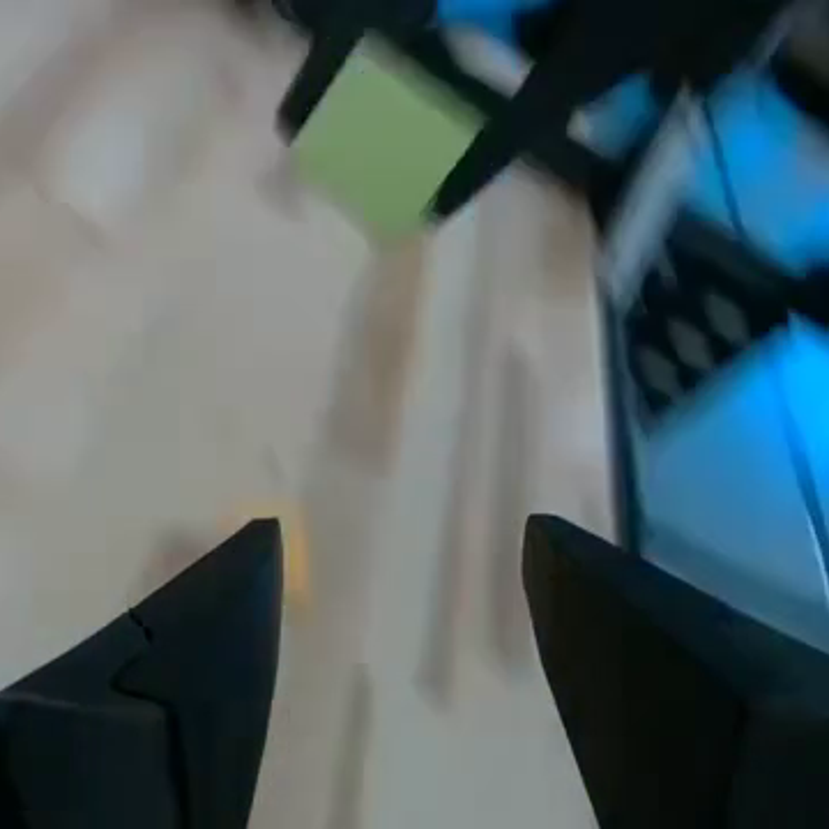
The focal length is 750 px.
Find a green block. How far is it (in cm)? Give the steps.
Pixel: (385, 137)
Endpoints: (322, 99), (440, 184)
Apparent size = √((440 - 322)² + (184 - 99)²) = 145 px
True size ≈ 3.0 cm
Distance = focal length · true size / apparent size = 750 · 3.0 / 145 = 15.5 cm
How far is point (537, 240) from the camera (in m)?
0.550
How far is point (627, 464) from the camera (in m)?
0.450
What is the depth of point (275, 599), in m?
0.095
